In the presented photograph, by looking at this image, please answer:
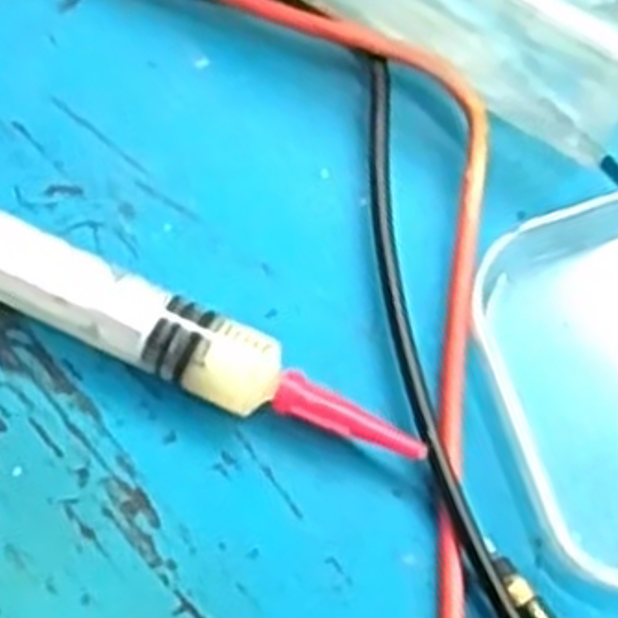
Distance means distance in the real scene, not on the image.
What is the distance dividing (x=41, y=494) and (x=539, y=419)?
3.31 inches

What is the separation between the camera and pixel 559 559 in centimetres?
21.1

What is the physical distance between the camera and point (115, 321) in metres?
0.211

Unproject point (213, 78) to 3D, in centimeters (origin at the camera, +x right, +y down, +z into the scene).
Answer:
(-1.7, -4.2, 23.8)

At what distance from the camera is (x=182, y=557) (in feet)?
0.685

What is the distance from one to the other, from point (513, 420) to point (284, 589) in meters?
0.048

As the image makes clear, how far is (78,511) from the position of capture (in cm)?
21.0

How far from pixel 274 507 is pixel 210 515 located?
1.1 cm

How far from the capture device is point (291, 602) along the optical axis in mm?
207

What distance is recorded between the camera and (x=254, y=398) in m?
0.210

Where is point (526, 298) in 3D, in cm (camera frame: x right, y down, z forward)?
(3.7, -0.2, 22.1)

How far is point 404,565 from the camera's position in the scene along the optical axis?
0.689 ft

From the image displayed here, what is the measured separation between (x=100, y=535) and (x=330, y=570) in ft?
0.125

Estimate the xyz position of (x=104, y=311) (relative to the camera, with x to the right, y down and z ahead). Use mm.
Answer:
(-34, 0, 212)

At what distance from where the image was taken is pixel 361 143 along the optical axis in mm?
234

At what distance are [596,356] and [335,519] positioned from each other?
0.172 feet

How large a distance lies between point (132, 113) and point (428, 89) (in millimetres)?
54

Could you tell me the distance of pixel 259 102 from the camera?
23.7cm
